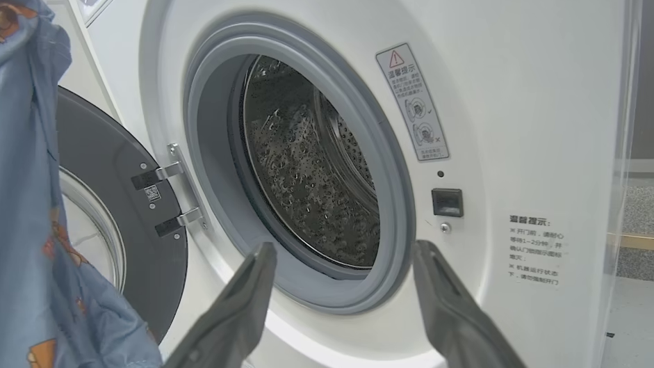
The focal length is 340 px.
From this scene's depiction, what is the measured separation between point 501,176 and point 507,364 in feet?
0.524

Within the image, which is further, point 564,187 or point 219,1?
point 219,1

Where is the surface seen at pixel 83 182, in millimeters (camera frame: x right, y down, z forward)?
(-294, -1, 419)

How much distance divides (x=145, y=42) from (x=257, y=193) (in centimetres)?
23.8

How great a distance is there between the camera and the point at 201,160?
1.509 ft

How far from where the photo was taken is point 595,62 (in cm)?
15.1

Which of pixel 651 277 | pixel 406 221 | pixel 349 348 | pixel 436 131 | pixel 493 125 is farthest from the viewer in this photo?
pixel 651 277

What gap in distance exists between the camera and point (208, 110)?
0.432 meters

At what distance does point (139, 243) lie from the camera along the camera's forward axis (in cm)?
46.8

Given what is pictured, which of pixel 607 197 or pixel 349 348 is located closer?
pixel 607 197

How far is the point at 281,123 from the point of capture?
0.640 m

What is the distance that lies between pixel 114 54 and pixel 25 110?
31.8 cm

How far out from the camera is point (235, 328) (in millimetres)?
76

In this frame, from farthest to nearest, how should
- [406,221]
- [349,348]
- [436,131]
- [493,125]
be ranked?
[349,348], [406,221], [436,131], [493,125]

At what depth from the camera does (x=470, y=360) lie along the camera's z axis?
0.212ft

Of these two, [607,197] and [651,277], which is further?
[651,277]

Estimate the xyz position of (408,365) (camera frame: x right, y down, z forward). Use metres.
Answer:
(0.084, 0.190, 0.342)

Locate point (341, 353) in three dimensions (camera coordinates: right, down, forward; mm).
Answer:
(18, 224, 437)

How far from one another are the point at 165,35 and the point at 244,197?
22.7cm

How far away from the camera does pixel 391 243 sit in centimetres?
29.7

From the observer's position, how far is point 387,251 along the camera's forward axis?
0.304 meters

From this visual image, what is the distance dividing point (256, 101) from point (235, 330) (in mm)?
471

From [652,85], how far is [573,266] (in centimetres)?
92.8
